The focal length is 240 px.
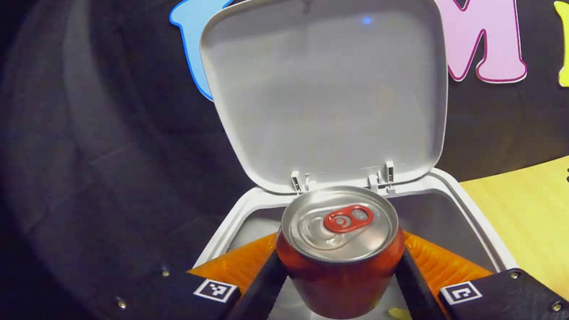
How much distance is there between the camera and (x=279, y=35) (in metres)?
0.148

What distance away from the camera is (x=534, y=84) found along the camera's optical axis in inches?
10.39

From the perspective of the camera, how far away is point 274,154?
21.3cm

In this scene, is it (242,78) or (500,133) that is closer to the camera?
(242,78)

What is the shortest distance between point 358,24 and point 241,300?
197 millimetres

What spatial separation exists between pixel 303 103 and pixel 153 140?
0.618 metres

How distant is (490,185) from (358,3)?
64.6 centimetres

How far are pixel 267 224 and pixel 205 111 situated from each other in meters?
0.394

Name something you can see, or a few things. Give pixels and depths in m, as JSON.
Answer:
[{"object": "white plastic bin", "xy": [223, 234], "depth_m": 0.190}, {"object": "red aluminium pop can", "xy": [340, 254], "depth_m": 0.090}]

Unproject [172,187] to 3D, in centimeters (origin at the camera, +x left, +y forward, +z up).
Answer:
(38.6, 71.9, -10.9)

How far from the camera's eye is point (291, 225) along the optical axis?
4.12 inches

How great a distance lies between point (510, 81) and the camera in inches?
11.54

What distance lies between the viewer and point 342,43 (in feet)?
0.472

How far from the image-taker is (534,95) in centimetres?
28.1

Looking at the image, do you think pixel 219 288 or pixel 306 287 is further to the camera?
pixel 306 287

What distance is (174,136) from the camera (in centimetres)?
60.7

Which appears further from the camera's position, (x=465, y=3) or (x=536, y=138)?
(x=536, y=138)

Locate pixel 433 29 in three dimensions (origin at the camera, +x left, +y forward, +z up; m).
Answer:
(-0.105, 0.118, 0.111)
